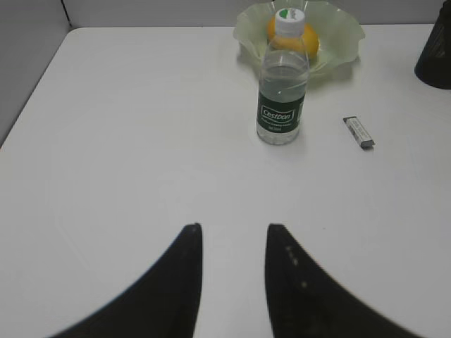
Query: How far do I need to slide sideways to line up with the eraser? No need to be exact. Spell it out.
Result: right eighteen centimetres
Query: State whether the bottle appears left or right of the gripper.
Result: right
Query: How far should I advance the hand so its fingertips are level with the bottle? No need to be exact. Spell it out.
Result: thirty-one centimetres
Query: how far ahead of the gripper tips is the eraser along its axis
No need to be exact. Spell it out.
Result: thirty-six centimetres
